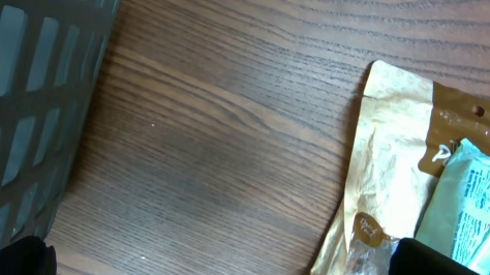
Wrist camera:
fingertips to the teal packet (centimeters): 19
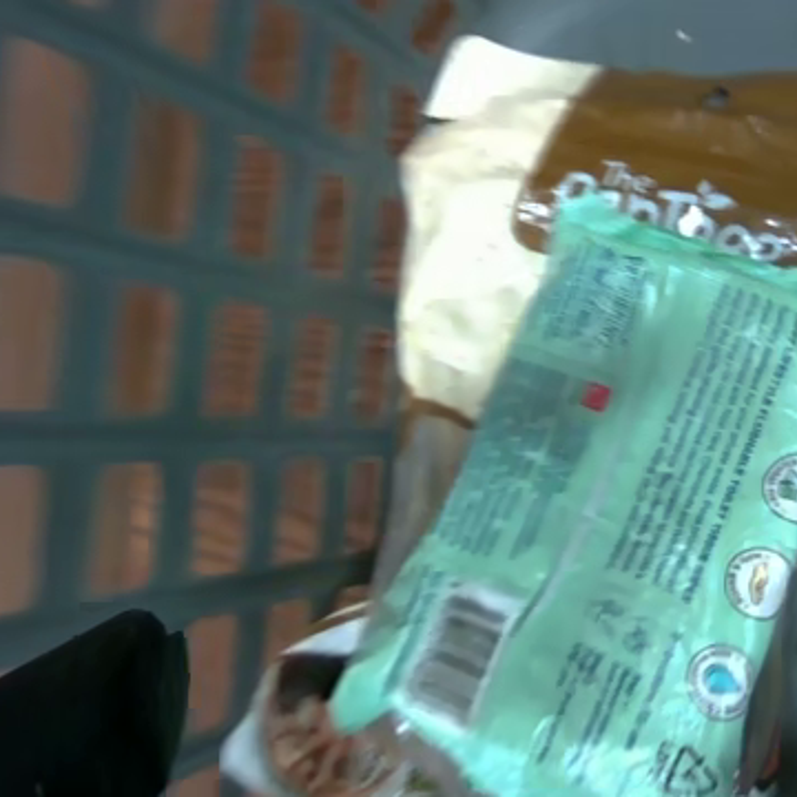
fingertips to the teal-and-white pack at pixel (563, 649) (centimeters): 5
